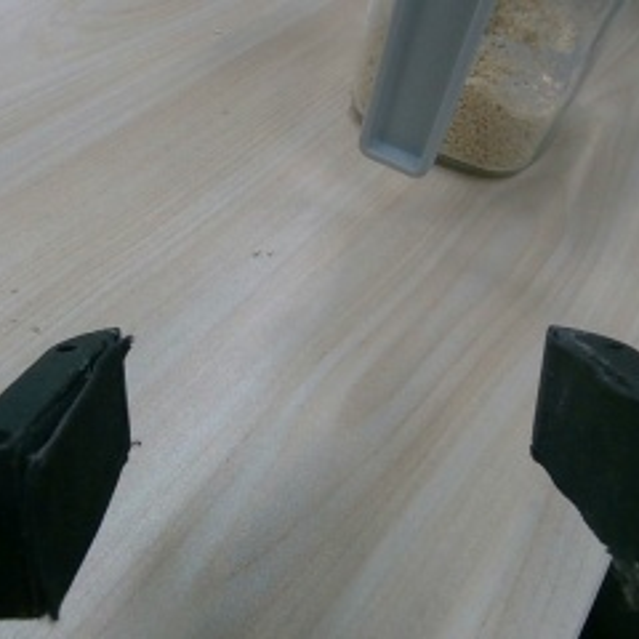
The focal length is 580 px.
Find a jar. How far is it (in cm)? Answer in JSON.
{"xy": [469, 51], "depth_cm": 13.7}
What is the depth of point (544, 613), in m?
0.122
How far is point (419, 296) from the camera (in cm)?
16.8
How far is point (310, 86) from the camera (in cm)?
22.2
